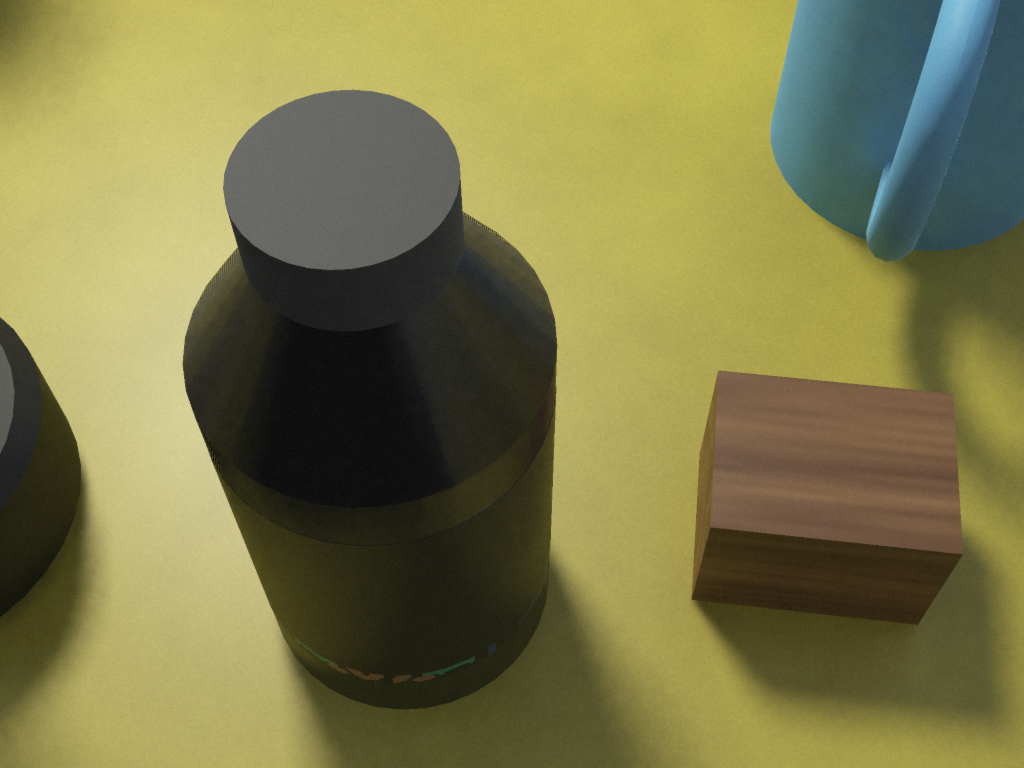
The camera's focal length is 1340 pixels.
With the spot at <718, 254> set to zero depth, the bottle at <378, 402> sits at -13.7 cm.
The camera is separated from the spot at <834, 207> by 31.6 cm.
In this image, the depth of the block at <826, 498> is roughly 24.4 cm.
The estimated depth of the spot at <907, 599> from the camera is 25.6 cm.
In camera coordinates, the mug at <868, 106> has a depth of 28.7 cm.
